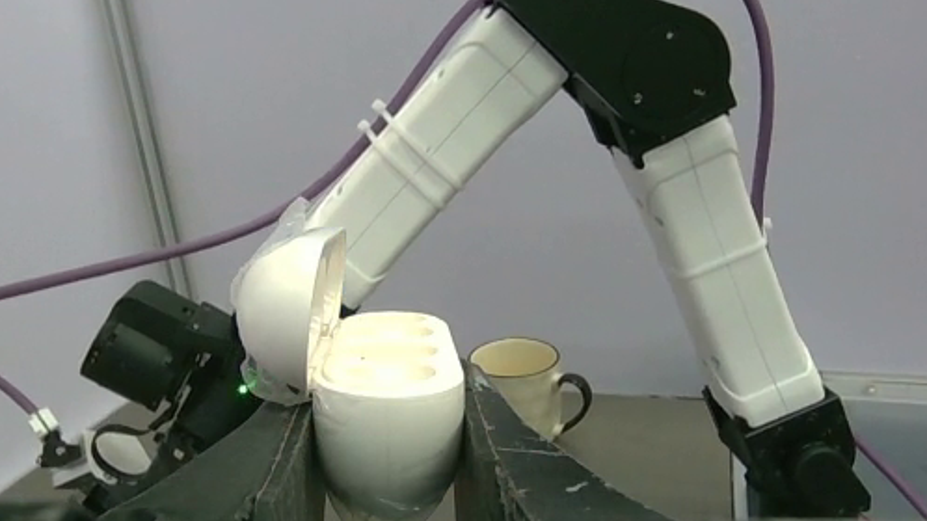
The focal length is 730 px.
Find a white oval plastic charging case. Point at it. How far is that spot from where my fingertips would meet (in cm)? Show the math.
Where the fingertips would meet: pixel (390, 381), depth ≈ 14.9 cm
White oval plastic charging case: pixel (378, 371), depth ≈ 11.3 cm
Ahead = object depth - fingertip depth = 11.3 - 14.9 = -3.6 cm
Right of the fingertips ≈ -0.2 cm
Down from the fingertips ≈ -0.6 cm
Distance = √(ahead² + right² + down²) = √((-3.6)² + (-0.2)² + (-0.6)²) = 3.7 cm
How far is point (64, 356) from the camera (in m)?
0.886
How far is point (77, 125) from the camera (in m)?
0.899
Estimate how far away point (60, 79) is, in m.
0.874
